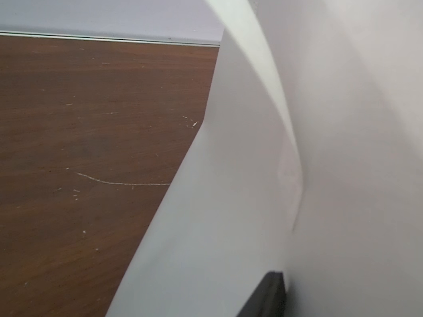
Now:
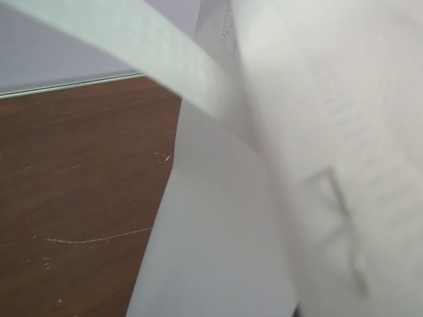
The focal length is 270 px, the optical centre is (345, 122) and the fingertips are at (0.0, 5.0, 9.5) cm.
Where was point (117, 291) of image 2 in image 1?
[136, 235]
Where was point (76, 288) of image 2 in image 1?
[100, 223]
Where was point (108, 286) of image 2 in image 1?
[128, 228]
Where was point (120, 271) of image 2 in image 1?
[140, 217]
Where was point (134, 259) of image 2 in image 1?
[153, 209]
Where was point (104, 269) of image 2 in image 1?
[126, 211]
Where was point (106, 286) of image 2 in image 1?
[126, 228]
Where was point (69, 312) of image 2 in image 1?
[92, 244]
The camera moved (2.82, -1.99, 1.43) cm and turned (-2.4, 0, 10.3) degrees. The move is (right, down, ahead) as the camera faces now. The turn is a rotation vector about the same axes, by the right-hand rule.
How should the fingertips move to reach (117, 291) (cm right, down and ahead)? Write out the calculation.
Same point in image 1: (136, 235)
Lens distortion: small
With the camera's turn undone = (136, 235) rotated by (2.4, 0, -10.3) degrees = (162, 257)
Disparity in x = 162 - 117 = 45 px
Pixels from centre = 162 - 345 = -183 px
Depth = (focal length * move right - pixels from centre * move ahead) / disparity = (270 * 2.82 - (-183) * 1.43) / 45 = (761.4 - (-261.69)) / 45 = 1023.09 / 45 = 22.7 cm
Right of the camera ~ -19.3 cm
Down from the camera ~ 13.3 cm
From the fingertips = (right, down, depth) - fingertips = (-19.3, 13.3, 22.7) - (0.0, 5.0, 9.5) = (-19.3, 8.3, 13.2) cm
Is that point where the fingertips would close? no
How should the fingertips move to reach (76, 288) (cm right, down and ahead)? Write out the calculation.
Same point in image 1: (100, 223)
Lens distortion: small
With the camera's turn undone = (100, 223) rotated by (2.4, 0, -10.3) degrees = (125, 251)
Disparity in x = 125 - 76 = 49 px
Pixels from centre = 125 - 345 = -220 px
Depth = (focal length * move right - pixels from centre * move ahead) / disparity = (270 * 2.82 - (-220) * 1.43) / 49 = (761.4 - (-314.6)) / 49 = 1076 / 49 = 22.0 cm
Right of the camera ~ -22.1 cm
Down from the camera ~ 12.6 cm
From the fingertips = (right, down, depth) - fingertips = (-22.1, 12.6, 22.0) - (0.0, 5.0, 9.5) = (-22.1, 7.6, 12.5) cm
Is that point where the fingertips would close? no
